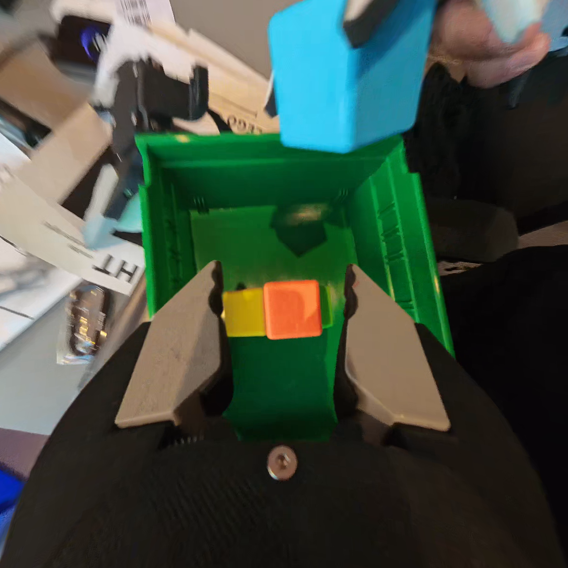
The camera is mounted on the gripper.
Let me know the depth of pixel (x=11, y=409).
0.248 metres
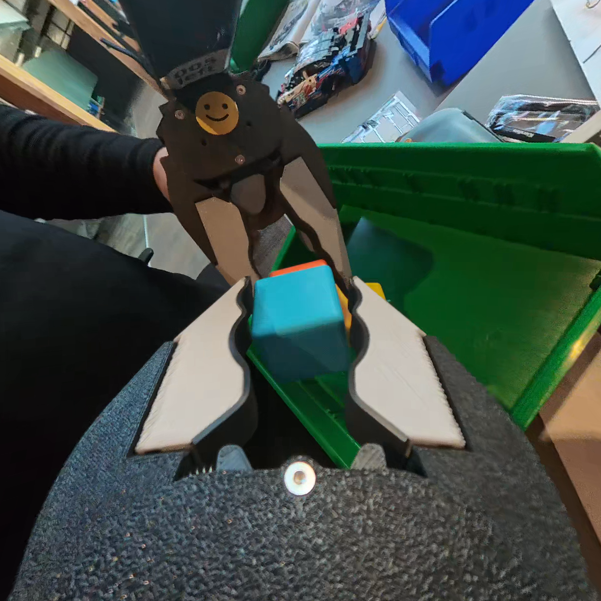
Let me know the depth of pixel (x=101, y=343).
0.234 metres
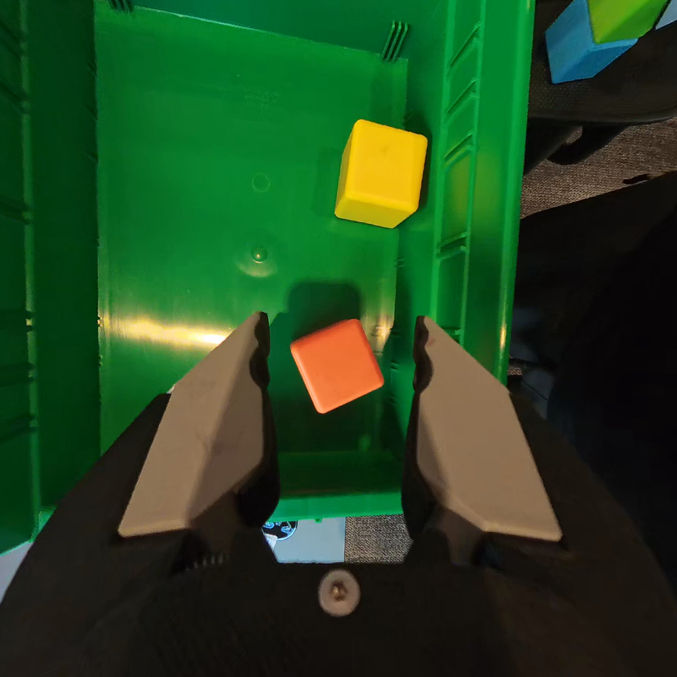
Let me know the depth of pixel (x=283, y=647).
0.043 metres
